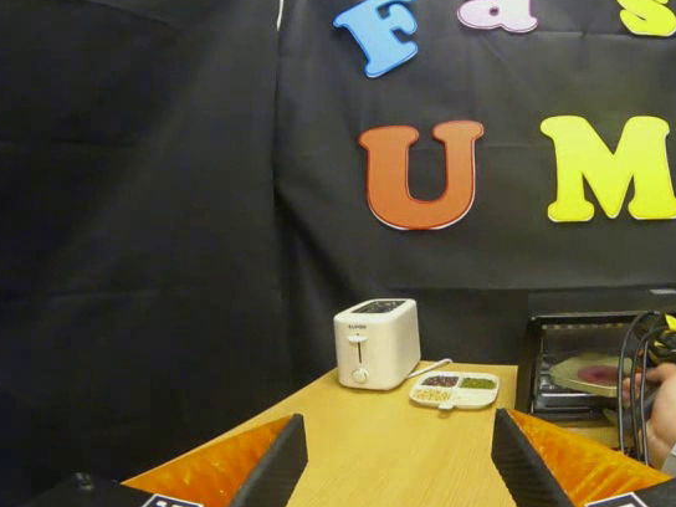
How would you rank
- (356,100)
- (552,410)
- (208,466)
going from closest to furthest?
1. (208,466)
2. (552,410)
3. (356,100)

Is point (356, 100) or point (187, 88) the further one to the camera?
point (356, 100)

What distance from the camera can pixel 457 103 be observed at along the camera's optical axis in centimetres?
87.9

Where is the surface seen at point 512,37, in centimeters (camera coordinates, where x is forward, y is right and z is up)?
(81.3, 42.6, 64.0)

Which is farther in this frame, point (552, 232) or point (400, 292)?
point (400, 292)

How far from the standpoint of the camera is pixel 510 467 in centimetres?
11.1

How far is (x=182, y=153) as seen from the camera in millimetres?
801

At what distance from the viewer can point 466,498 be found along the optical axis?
330 mm

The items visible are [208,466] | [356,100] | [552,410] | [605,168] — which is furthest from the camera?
[356,100]

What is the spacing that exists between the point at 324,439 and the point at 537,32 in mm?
1122

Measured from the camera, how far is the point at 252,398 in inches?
35.80

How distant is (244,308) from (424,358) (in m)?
0.440

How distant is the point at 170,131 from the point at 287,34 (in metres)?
0.517

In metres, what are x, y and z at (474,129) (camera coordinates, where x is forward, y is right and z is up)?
(0.865, 0.317, 0.338)

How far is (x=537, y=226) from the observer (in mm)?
801

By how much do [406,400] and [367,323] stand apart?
16.3cm

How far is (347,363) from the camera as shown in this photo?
67.6 centimetres

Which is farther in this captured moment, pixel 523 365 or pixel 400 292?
pixel 400 292

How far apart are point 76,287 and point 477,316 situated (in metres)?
0.848

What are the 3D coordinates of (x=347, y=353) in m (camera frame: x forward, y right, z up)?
(0.675, 0.013, -0.198)

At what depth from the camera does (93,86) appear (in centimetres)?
63.6

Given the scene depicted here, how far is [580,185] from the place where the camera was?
0.760m

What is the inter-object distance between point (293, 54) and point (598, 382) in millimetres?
1122
